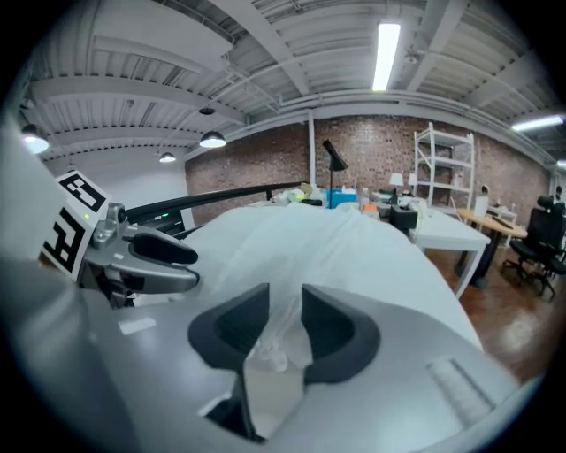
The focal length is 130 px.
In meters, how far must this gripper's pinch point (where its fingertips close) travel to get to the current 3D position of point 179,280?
0.108

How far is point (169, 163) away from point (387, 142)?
7166 millimetres

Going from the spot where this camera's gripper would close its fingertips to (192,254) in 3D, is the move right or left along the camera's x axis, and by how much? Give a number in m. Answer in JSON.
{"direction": "left", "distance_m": 0.130}

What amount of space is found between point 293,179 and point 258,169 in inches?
40.72

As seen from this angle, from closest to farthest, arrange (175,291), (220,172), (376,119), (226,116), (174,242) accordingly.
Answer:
(175,291) < (174,242) < (376,119) < (226,116) < (220,172)

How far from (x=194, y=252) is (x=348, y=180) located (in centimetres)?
291.0

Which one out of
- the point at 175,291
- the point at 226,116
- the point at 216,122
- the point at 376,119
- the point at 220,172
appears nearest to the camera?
the point at 175,291

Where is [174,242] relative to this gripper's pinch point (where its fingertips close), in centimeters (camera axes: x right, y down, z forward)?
(-15.6, -1.9, 5.7)

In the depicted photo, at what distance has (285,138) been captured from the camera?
2.880 m

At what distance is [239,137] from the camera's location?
3.371m

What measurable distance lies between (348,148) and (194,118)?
12.757 feet

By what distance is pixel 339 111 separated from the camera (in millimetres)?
2177

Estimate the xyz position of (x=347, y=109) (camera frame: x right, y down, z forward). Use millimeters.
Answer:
(1267, -2243, 2090)

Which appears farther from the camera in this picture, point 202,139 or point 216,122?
point 216,122

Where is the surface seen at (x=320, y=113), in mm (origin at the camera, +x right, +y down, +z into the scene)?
(766, -2260, 2344)

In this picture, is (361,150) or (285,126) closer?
(361,150)

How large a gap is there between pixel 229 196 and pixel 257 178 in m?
2.631

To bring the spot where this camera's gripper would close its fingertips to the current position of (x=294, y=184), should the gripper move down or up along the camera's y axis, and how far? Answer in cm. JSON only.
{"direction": "up", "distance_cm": 69.6}

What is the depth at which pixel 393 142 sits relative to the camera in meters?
1.924

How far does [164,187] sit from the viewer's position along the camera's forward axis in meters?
4.222

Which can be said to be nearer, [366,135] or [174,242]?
[174,242]

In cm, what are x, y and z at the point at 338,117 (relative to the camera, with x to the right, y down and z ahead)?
(111.2, -212.9, 225.0)

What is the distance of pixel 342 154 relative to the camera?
8.036 ft

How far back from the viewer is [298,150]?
9.304ft

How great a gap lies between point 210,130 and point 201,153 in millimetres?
1092

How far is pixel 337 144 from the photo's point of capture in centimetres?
243.7

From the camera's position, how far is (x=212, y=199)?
918mm
